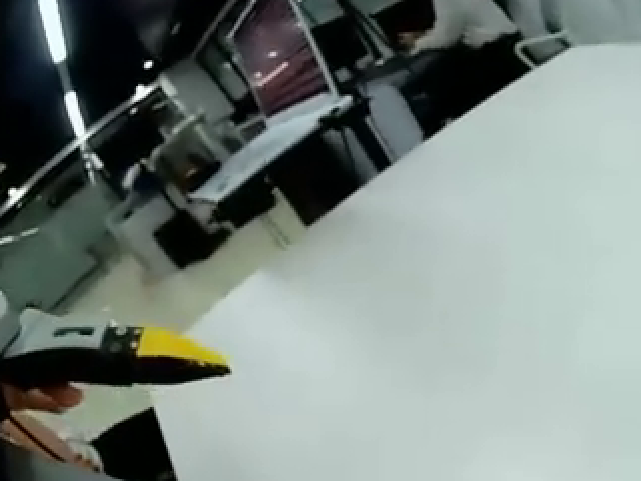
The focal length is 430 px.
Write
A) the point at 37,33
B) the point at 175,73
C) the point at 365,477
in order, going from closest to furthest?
the point at 365,477 < the point at 37,33 < the point at 175,73

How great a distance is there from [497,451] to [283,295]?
0.298 m

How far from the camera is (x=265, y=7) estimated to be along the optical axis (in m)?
0.646

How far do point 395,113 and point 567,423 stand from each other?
2074mm

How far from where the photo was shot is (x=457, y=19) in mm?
1800

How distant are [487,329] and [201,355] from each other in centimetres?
17.5

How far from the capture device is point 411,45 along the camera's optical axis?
2.139m

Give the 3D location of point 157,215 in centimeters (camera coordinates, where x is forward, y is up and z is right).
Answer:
(351.9, 26.6, -140.1)

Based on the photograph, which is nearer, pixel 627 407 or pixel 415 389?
pixel 627 407

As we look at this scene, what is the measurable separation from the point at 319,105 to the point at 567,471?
0.618 metres

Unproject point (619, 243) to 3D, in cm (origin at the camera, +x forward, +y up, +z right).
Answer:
(25.3, 1.4, 21.6)

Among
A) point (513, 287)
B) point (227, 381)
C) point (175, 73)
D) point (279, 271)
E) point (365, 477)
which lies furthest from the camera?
point (175, 73)

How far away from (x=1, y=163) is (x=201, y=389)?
189.79 inches

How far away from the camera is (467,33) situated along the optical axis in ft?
6.007

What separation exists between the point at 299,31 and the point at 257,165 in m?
0.228

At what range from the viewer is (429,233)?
0.398 metres

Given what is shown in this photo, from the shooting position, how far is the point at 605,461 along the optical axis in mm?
139

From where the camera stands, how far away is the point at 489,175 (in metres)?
0.444

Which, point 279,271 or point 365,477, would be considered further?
point 279,271

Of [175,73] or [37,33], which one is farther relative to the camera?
[175,73]

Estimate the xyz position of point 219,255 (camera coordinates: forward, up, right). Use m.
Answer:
(3.307, -0.107, -0.798)

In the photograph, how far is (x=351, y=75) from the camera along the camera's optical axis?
2.615m

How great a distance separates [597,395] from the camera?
0.170 metres
